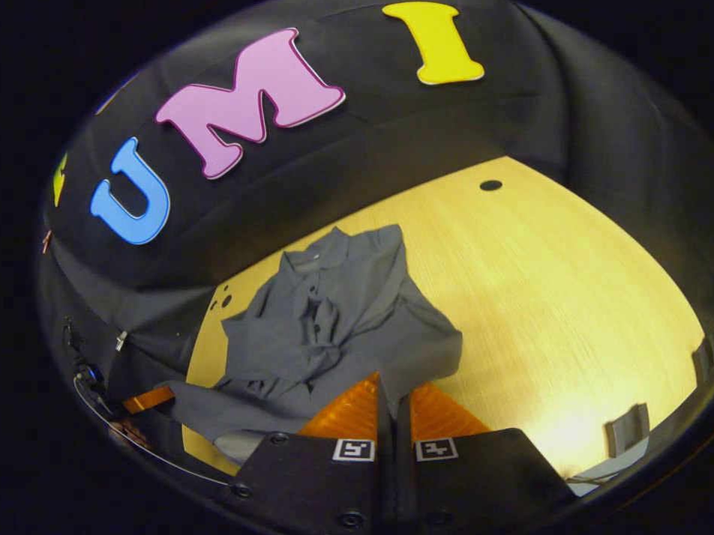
Q1. Check which of pixel (512, 346) and pixel (211, 276) is farther from the camera.
A1. Pixel (211, 276).

Q2. How much is the distance from pixel (328, 150) to pixel (266, 115) (inches)?
A2. 6.6 inches.

Q3. Report the point-to-point distance between pixel (217, 333) and pixel (211, 276). [inches]
A3. 10.0 inches.

Q4. i need the depth for pixel (217, 333)
[inches]
A4. 22.9 inches.

Q5. Next: depth of pixel (506, 142) minus depth of pixel (266, 115). [inches]
A5. 4.6 inches.

Q6. Please compare pixel (538, 321) and pixel (328, 150) and say which is nearer to the camera.
A6. Pixel (538, 321).

